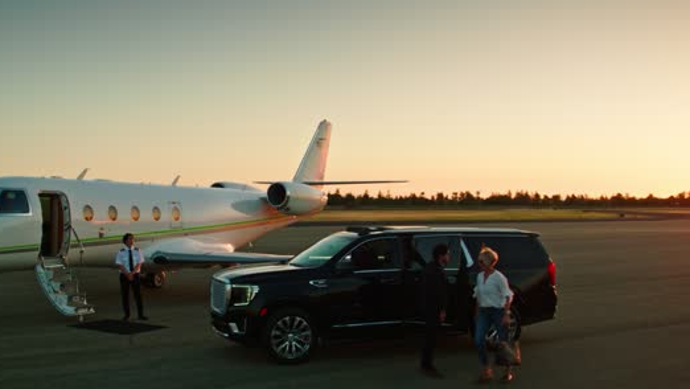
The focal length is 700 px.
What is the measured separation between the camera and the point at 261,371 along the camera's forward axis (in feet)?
30.2

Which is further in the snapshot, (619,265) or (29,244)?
(619,265)

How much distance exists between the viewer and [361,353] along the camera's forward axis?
1046cm

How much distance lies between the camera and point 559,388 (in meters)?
8.51

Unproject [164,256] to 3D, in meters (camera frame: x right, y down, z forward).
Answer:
(-4.49, 1.53, 17.21)

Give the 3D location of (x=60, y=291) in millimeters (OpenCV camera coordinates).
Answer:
(-5653, 1928, 13601)

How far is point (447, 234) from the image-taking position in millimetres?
10928

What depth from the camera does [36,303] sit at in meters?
15.9

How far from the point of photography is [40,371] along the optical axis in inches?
358

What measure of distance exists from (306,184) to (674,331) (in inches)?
554

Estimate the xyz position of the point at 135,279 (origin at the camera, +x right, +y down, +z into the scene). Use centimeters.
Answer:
(-410, 167, 1348)

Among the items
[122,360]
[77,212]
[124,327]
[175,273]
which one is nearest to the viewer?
[122,360]

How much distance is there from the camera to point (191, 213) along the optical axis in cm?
1921

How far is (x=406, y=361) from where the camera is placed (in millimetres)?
9967

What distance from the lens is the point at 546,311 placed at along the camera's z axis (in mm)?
11185

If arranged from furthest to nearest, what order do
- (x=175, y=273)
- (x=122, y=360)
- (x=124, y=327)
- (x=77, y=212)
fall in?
(x=175, y=273)
(x=77, y=212)
(x=124, y=327)
(x=122, y=360)

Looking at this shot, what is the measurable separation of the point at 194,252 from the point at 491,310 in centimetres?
1095

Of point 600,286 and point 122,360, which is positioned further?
point 600,286

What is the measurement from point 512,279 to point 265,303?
12.8 ft

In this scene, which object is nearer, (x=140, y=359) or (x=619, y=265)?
(x=140, y=359)

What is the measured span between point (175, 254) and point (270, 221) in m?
5.67

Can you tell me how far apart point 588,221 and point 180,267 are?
58.6 meters

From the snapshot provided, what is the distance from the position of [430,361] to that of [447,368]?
1.44 ft
